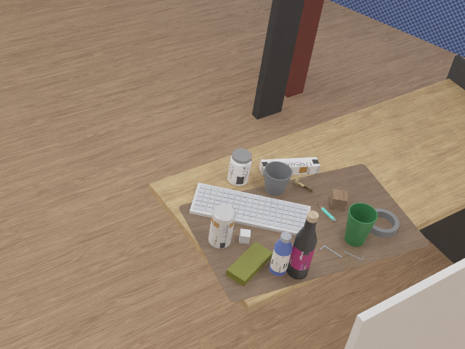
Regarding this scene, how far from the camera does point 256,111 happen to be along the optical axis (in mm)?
3888

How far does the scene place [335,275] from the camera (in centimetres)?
318.6

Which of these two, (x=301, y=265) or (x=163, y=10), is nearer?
(x=301, y=265)

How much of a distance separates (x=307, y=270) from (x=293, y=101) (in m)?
2.053

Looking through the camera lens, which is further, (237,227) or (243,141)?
(243,141)

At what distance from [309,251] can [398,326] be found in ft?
1.244

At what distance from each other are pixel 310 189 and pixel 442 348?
63.2 cm

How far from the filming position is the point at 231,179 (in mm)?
2391

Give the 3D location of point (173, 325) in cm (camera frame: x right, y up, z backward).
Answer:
(-22.5, -57.4, -289.6)

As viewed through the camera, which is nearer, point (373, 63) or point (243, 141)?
point (243, 141)

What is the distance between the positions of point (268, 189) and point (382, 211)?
36.1 centimetres

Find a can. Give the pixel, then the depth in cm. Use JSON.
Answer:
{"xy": [221, 226], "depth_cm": 212.9}

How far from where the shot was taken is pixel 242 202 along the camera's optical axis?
2326 millimetres

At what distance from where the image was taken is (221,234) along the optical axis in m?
2.151

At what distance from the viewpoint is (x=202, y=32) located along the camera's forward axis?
14.683ft

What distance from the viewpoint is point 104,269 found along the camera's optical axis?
10.027ft

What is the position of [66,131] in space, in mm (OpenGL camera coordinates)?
(-798, 208, -3658)

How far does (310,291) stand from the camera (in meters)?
3.107
